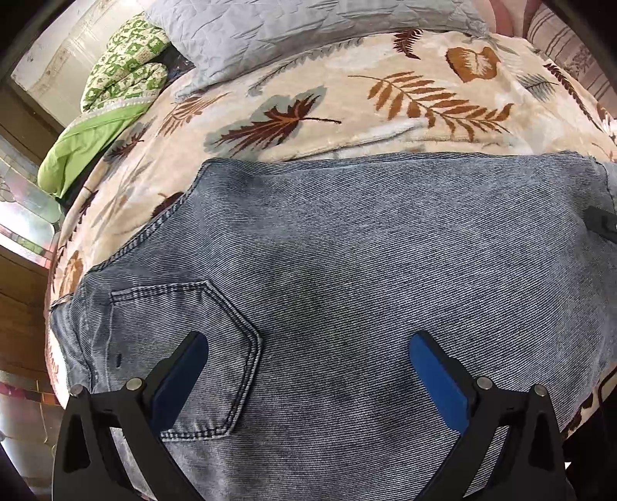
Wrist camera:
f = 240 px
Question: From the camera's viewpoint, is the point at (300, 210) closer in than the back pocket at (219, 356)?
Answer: no

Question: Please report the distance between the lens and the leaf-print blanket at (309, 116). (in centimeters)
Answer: Looks like 20.1 centimeters.

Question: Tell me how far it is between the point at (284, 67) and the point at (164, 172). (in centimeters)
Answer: Just about 24.2 centimeters.

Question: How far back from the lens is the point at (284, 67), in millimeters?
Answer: That's 271 millimeters.

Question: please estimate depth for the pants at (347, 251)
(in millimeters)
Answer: That's 128 millimeters.

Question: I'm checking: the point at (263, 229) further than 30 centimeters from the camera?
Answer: no

